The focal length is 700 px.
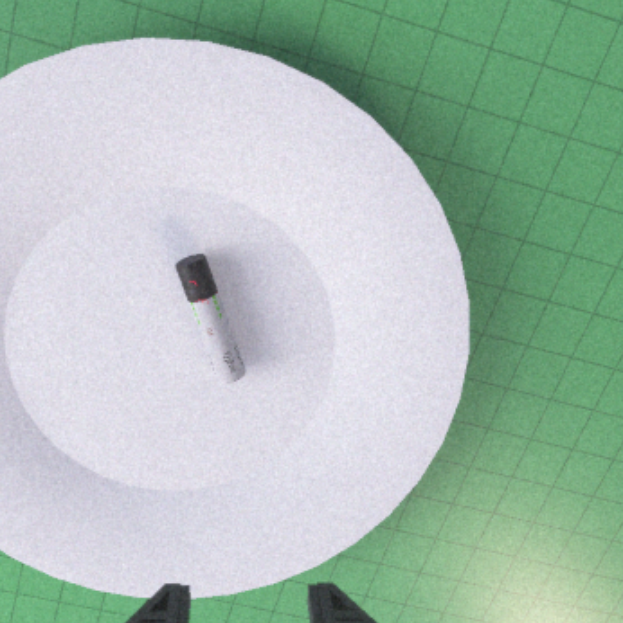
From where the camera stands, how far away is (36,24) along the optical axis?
20.4 cm

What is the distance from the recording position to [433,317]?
0.239 m

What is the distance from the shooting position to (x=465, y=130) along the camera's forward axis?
9.11 inches

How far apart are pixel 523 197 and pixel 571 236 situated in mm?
23

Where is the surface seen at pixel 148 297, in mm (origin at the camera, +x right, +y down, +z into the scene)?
(-55, -5, 233)

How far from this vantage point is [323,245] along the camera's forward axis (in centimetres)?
23.2

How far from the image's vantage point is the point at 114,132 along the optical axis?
208mm

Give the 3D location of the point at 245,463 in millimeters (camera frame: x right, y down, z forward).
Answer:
(-25, 57, 260)

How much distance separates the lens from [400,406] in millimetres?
251

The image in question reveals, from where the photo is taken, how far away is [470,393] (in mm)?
265

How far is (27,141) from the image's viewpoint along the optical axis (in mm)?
204
